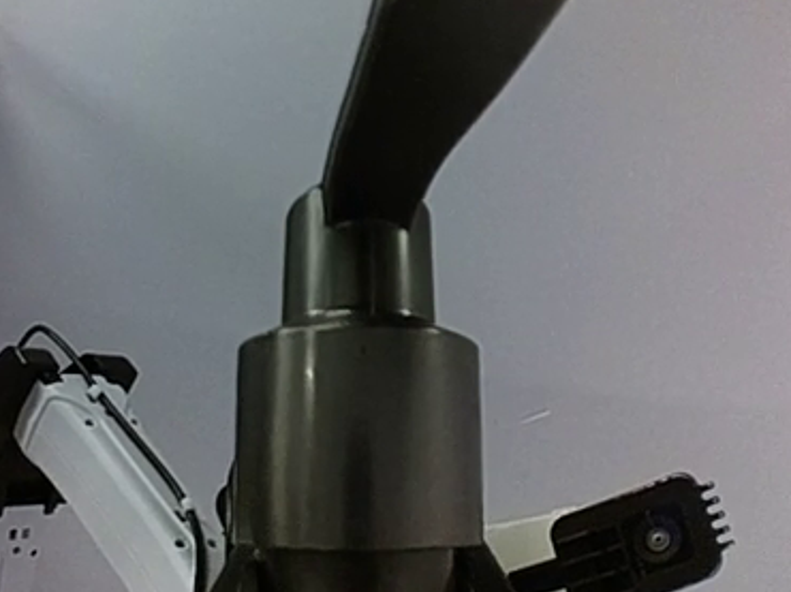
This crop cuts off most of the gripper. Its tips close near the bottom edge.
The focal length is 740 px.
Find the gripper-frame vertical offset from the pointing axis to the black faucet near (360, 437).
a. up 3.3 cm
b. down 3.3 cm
a. up 3.3 cm
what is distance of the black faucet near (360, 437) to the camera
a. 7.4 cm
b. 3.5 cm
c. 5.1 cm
a. 7.4 cm
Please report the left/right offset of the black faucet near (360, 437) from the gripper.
Left 0.2 cm
